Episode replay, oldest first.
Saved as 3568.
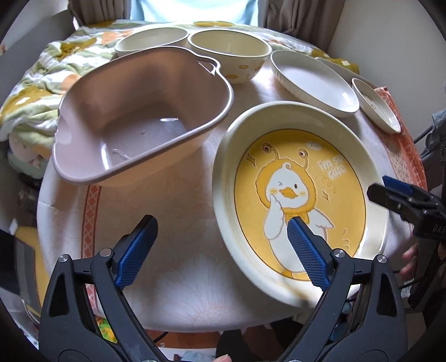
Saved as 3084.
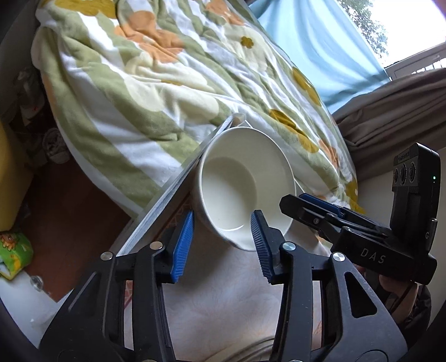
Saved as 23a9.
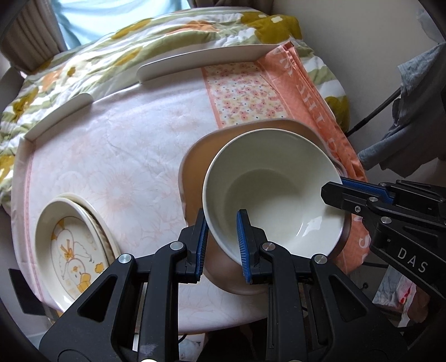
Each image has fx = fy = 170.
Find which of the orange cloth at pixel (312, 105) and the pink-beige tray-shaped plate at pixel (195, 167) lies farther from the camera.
The orange cloth

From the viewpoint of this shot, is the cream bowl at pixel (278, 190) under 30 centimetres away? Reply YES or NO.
YES

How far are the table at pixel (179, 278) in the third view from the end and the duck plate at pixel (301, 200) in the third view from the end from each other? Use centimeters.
Roughly 12.5 centimetres

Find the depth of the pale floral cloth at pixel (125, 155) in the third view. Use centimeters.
Roughly 22.2 centimetres

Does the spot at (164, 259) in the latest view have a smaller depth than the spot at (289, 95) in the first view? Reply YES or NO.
YES

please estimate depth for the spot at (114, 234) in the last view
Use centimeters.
Roughly 18.2 centimetres

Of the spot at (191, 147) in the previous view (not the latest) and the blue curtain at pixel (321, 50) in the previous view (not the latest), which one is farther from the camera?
The blue curtain at pixel (321, 50) in the previous view (not the latest)

